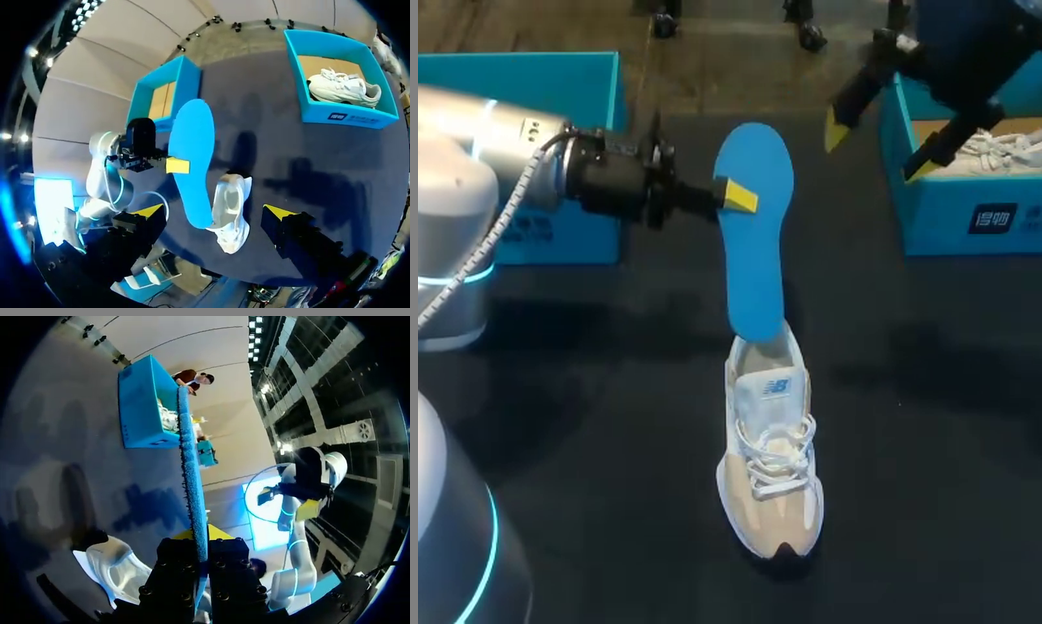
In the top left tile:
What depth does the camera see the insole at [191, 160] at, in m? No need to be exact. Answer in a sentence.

The distance between the lens and the insole at [191, 160] is 0.23 metres.

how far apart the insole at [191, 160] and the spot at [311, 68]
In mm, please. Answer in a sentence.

distance from the insole at [191, 160] to the spot at [311, 68] is roughly 530 millimetres

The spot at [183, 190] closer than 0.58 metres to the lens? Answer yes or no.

Yes.

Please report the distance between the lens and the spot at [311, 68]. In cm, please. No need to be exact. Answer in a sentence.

Measured from the camera, the spot at [311, 68] is 32 centimetres away.

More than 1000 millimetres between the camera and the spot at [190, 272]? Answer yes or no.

Yes.

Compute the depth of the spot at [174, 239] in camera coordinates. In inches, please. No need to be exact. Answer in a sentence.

The camera is separated from the spot at [174, 239] by 22 inches.

